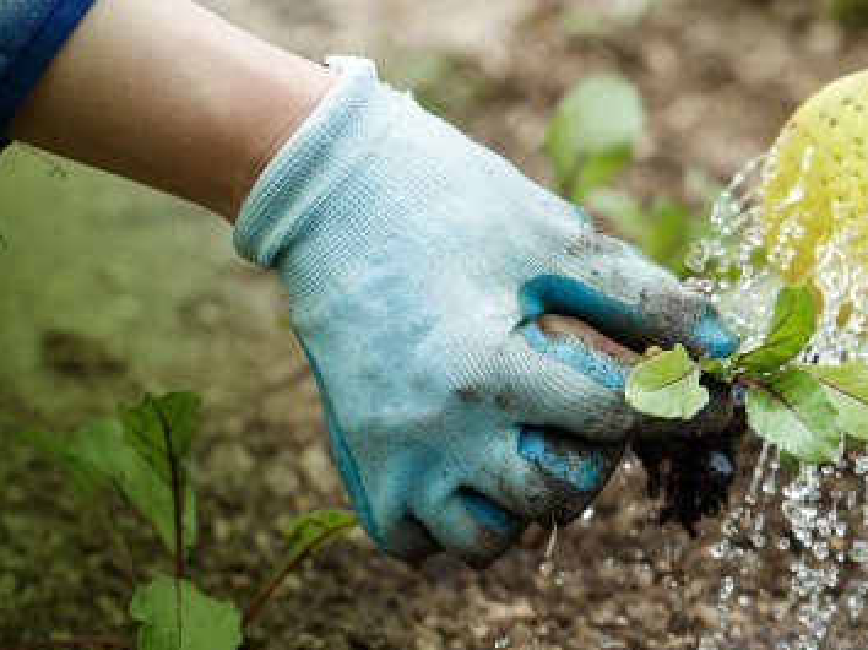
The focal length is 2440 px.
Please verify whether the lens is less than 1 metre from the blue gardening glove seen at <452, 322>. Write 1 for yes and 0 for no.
1
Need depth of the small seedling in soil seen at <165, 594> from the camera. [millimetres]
approx. 815 millimetres
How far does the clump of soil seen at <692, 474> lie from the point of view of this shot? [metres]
approx. 0.812 metres
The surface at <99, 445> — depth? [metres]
approx. 0.866 metres
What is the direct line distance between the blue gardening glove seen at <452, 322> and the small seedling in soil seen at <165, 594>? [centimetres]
approx. 14.3 centimetres
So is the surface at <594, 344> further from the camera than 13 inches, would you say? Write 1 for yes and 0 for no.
1
